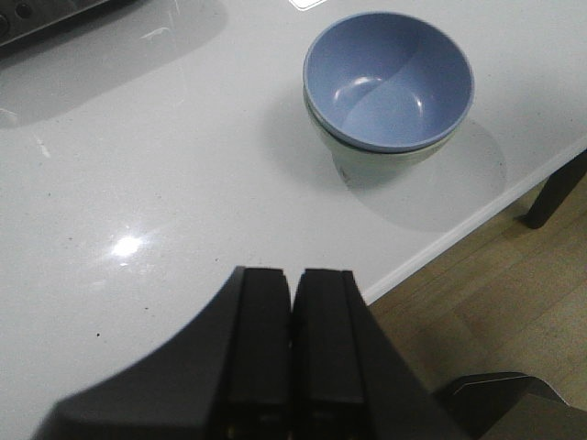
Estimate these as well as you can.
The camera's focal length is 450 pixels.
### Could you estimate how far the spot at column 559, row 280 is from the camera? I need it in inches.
44.5 in

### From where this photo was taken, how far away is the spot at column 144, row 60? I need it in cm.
47.2 cm

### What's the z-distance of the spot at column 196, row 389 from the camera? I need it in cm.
6.7 cm

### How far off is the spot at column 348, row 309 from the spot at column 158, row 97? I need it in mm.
399 mm

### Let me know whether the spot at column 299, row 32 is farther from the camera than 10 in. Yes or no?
yes

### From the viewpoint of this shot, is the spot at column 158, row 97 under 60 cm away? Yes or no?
yes

